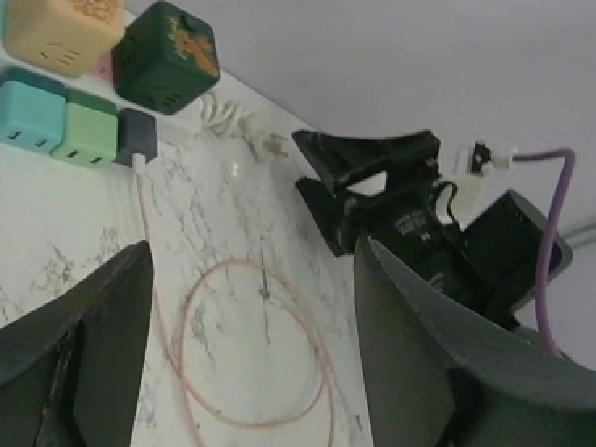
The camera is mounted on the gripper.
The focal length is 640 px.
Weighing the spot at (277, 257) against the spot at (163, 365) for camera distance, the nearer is the spot at (163, 365).
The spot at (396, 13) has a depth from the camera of 57.5 centimeters.
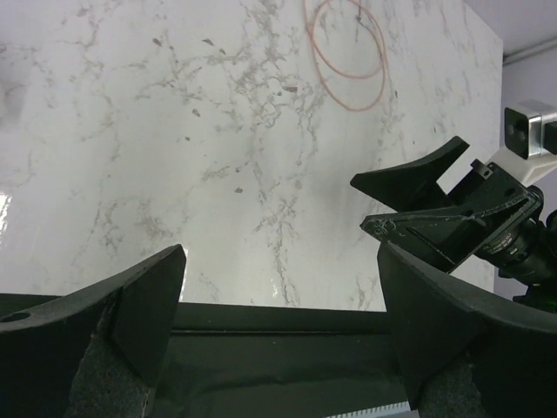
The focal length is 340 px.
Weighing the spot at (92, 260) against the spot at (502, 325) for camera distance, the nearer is the spot at (502, 325).
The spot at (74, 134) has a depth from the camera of 32.8 centimeters.
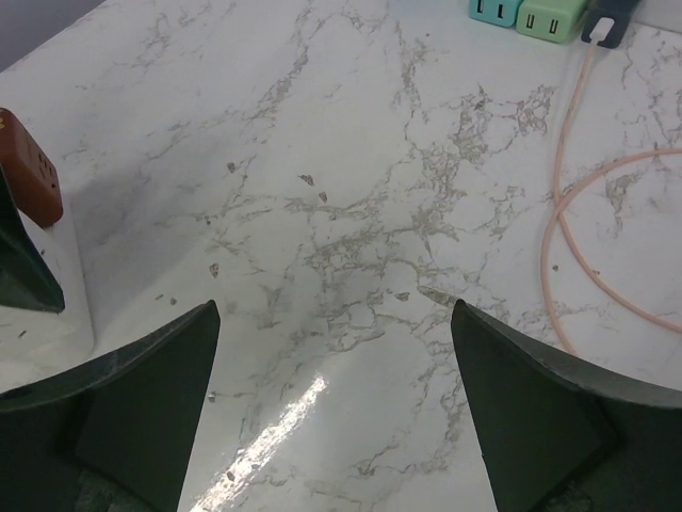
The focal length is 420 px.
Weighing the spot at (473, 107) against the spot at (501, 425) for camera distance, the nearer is the spot at (501, 425).
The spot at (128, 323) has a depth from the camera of 27.5 centimeters.
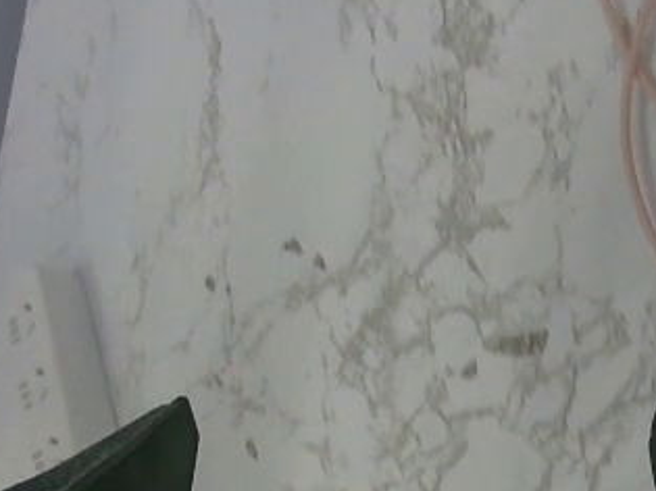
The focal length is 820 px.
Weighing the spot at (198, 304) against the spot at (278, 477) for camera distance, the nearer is the spot at (278, 477).
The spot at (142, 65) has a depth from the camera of 48.3 centimeters.
